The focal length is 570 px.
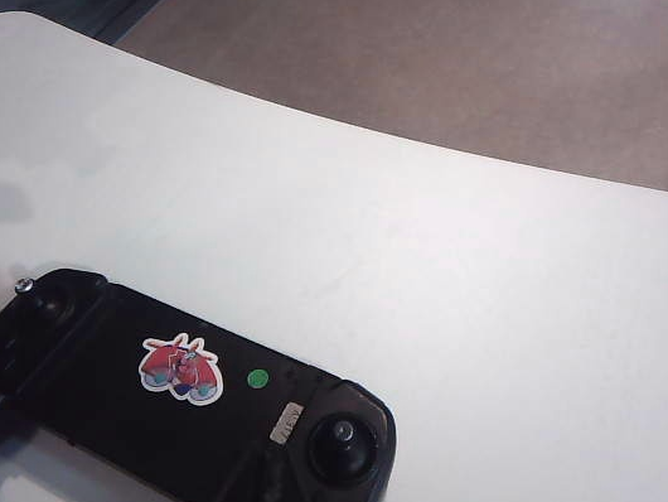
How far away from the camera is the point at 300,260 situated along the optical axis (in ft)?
1.134

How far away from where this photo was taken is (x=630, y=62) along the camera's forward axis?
1.480m

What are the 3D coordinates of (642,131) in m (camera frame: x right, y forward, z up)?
(0.716, 1.348, 0.277)

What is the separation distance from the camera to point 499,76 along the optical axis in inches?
58.76

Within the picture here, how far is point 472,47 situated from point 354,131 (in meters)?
1.302

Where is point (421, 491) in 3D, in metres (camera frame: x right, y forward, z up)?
(0.041, 0.271, -0.113)

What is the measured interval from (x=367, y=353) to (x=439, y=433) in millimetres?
54

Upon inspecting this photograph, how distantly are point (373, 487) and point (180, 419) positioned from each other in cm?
9.4

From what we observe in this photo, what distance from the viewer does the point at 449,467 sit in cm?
27.6

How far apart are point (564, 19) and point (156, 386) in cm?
165.9

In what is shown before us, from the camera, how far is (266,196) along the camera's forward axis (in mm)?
374

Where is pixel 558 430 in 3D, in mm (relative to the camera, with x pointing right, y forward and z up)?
(109, 283, -87)

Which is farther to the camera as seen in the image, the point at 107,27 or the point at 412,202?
the point at 107,27

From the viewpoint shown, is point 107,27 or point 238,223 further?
point 107,27

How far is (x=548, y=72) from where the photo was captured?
1484 millimetres

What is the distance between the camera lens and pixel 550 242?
342 millimetres

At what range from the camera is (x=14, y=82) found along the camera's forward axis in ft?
1.477

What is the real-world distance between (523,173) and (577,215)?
43 mm

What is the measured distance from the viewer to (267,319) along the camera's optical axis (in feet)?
1.066

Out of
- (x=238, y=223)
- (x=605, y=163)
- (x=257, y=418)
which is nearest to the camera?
(x=257, y=418)

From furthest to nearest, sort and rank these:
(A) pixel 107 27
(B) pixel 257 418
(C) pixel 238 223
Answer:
(A) pixel 107 27
(C) pixel 238 223
(B) pixel 257 418

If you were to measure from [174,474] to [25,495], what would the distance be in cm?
8.8

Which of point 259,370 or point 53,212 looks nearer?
point 259,370
